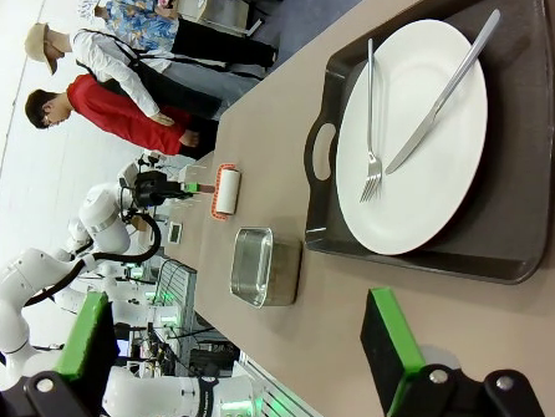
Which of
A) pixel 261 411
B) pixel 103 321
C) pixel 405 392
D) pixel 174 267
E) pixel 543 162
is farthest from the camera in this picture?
pixel 174 267

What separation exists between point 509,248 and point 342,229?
27.1cm

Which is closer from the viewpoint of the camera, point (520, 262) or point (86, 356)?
point (86, 356)

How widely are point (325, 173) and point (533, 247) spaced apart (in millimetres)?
387

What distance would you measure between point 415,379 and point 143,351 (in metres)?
3.09

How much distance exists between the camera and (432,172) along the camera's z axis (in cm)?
43.1

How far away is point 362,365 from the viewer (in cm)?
51.0

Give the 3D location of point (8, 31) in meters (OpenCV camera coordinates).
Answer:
(-2.560, -1.668, 3.539)

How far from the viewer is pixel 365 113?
0.56 metres

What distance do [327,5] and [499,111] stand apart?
272.1cm

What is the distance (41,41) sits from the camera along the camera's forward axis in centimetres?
207.9

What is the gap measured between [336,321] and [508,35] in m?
0.40

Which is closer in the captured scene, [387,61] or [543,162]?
[543,162]

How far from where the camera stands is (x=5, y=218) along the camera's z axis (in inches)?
145.75

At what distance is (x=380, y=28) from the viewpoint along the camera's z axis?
52.7cm

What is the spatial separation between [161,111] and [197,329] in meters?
1.10

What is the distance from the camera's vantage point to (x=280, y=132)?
0.87 meters

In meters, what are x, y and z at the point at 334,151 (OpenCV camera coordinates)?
(0.081, -0.081, 0.640)

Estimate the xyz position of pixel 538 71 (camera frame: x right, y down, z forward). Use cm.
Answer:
(22.5, -11.3, 33.1)

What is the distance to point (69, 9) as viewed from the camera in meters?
3.80

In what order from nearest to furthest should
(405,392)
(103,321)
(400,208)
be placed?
(405,392) < (103,321) < (400,208)

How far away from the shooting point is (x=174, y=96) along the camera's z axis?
88.23 inches

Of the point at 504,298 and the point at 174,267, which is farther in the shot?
the point at 174,267
